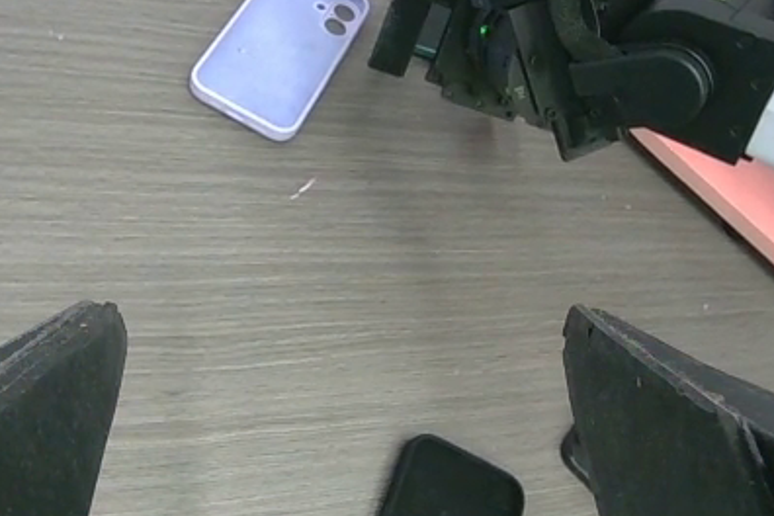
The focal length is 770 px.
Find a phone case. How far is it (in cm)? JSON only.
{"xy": [264, 71], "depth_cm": 50.9}
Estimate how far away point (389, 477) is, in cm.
41.6
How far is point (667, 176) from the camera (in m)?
0.604
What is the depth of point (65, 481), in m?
0.122
